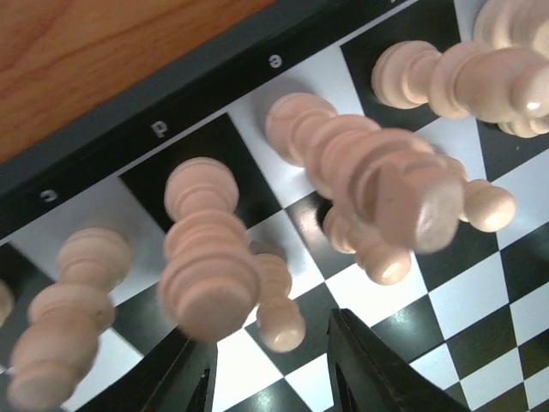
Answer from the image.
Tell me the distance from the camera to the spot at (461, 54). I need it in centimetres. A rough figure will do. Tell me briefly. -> Depth: 6 cm.
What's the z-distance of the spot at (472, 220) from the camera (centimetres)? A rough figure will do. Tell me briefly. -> 8 cm, roughly.
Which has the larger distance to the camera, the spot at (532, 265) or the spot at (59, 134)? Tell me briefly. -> The spot at (532, 265), I'd say.
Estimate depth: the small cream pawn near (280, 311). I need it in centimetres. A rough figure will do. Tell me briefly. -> Looks like 8 cm.
